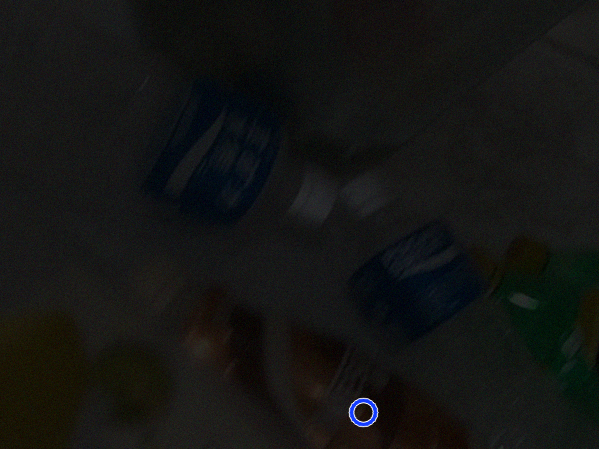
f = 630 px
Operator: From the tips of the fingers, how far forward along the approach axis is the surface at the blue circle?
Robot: That'd be 94 mm.
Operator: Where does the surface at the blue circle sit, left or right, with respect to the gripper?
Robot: From what I can see, left.
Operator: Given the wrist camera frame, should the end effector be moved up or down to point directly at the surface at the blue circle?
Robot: Needs to go down.
